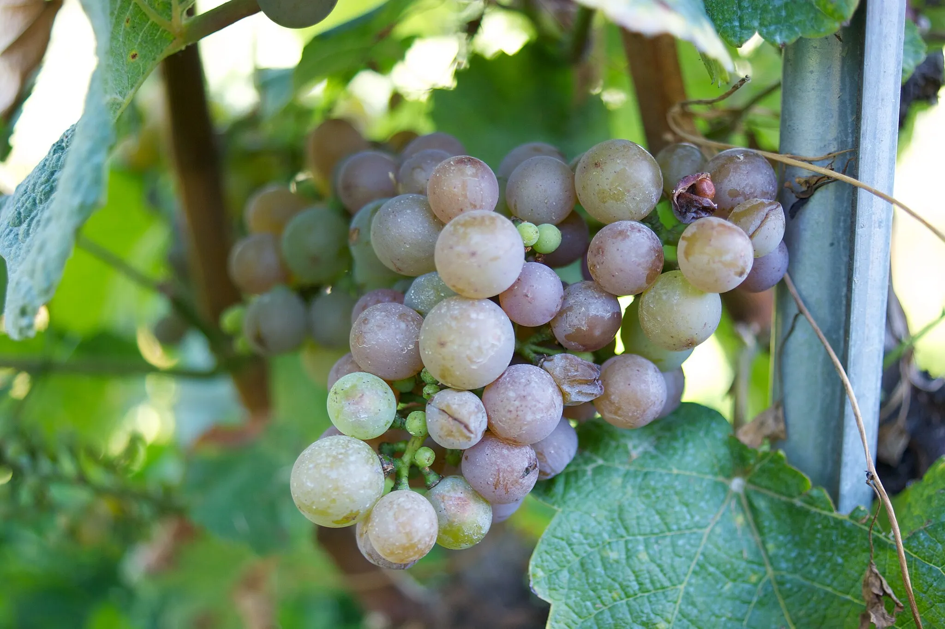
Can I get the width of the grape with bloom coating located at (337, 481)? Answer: About 16 millimetres.
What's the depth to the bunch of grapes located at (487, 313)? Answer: The bunch of grapes located at (487, 313) sits about 155 millimetres away.
